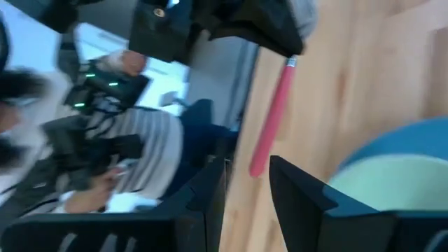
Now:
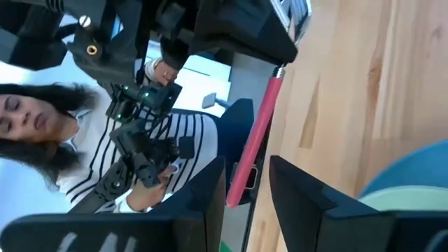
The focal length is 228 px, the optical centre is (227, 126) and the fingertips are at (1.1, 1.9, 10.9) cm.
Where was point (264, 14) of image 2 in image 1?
[284, 10]
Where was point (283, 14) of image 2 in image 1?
[300, 11]
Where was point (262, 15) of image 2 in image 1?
[283, 11]
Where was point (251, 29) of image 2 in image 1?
[276, 21]
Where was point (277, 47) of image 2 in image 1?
[291, 40]
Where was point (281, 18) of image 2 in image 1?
[297, 15]
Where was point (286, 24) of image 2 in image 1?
[302, 20]
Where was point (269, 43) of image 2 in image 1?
[285, 35]
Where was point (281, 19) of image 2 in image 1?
[297, 16]
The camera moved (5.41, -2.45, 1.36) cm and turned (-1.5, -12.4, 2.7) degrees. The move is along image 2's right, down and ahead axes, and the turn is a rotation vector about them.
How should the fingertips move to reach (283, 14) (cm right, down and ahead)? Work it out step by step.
Match in image 1: (300, 11)
Lens distortion: small
Corrected for the turn = (300, 11) rotated by (1.5, 12.4, -2.7) degrees = (354, -14)
Shift in x = 354 - 283 = 71 px
Pixels from centre = 354 - 227 = 127 px
Depth = (focal length × move right - pixels from centre × move ahead) / shift = (228 × 5.41 - 127 × 1.36) / 71 = (1233.48 - 172.72) / 71 = 1060.76 / 71 = 14.9 cm
Right of the camera = (x - centre x) × depth / focal length = (283 - 227) × 14.9 / 228 = 3.7 cm
Down from the camera = (y - centre y) × depth / focal length = (14 - 126) × 14.9 / 228 = -7.3 cm
From the fingertips = (right, down, depth) - fingertips = (3.7, -7.3, 14.9) - (1.1, 1.9, 10.9) = (2.6, -9.2, 4.0) cm
Between the fingers? no
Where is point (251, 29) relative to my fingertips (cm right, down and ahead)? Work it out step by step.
Match in image 1: (276, 21)
Lens distortion: small
Corrected for the turn = (276, 21) rotated by (1.5, 12.4, -2.7) degrees = (326, 2)
Shift in x = 326 - 251 = 75 px
Pixels from centre = 326 - 227 = 99 px
Depth = (focal length × move right - pixels from centre × move ahead) / shift = (228 × 5.41 - 99 × 1.36) / 75 = (1233.48 - 134.64) / 75 = 1098.84 / 75 = 14.7 cm
Right of the camera = (x - centre x) × depth / focal length = (251 - 227) × 14.7 / 228 = 1.5 cm
Down from the camera = (y - centre y) × depth / focal length = (29 - 126) × 14.7 / 228 = -6.3 cm
From the fingertips = (right, down, depth) - fingertips = (1.5, -6.3, 14.7) - (1.1, 1.9, 10.9) = (0.4, -8.2, 3.8) cm
Between the fingers? no
